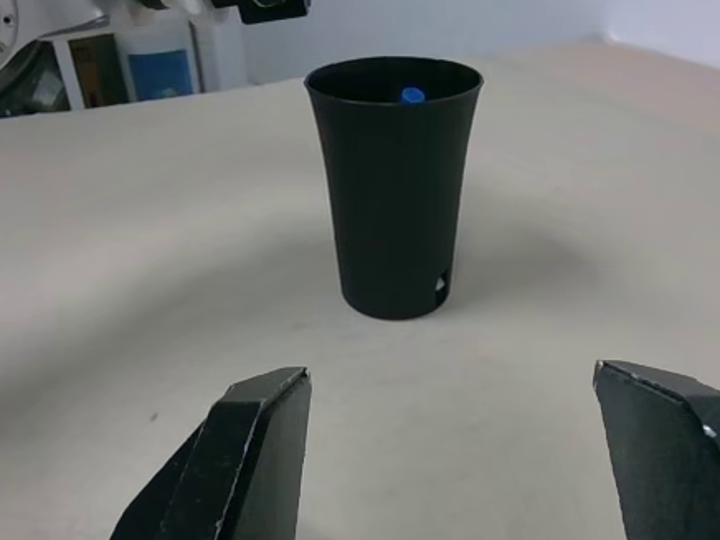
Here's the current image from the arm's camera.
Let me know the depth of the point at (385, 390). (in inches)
11.0 inches
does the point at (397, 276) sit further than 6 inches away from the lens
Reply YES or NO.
YES
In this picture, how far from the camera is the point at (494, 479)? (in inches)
9.2 inches
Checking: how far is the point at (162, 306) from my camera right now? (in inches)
13.2 inches
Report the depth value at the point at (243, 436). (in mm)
73 millimeters
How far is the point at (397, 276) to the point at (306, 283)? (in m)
0.068 meters
